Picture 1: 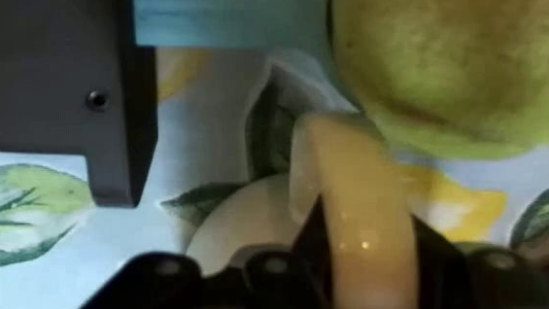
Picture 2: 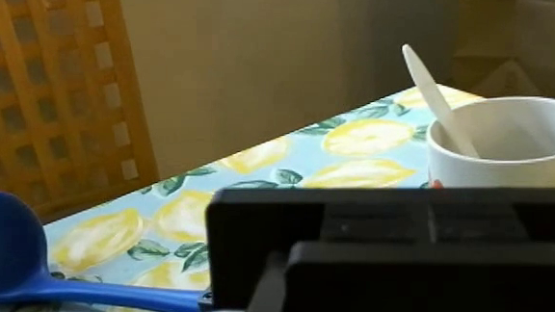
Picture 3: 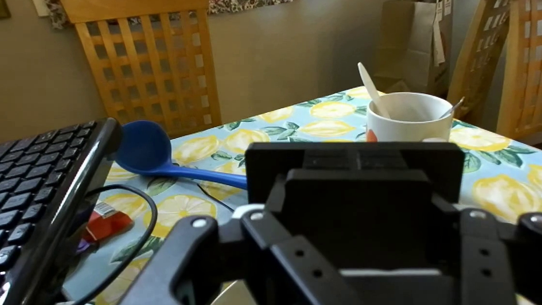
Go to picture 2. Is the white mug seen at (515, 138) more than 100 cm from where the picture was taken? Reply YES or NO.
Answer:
NO
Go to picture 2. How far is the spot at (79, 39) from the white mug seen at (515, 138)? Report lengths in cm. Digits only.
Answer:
93.3
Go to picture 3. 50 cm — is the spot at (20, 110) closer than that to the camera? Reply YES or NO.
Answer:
NO
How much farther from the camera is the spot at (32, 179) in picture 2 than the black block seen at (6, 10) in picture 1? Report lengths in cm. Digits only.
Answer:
107.9
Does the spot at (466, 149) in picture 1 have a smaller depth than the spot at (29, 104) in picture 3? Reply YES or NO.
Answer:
YES
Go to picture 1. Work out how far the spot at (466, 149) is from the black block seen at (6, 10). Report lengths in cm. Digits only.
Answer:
9.9
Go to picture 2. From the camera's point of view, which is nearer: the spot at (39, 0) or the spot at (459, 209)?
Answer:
spot at (459, 209)
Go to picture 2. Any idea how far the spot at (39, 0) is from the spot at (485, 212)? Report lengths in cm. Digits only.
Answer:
110.9
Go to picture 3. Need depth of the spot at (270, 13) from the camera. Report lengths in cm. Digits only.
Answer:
143.1
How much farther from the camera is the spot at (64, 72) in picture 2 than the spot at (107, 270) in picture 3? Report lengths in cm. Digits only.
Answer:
84.2
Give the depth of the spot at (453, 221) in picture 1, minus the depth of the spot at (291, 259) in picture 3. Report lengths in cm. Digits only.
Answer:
14.8
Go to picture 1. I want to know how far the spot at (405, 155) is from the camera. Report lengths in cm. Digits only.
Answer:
22.5
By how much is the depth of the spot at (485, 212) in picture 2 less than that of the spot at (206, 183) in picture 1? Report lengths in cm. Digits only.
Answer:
6.7
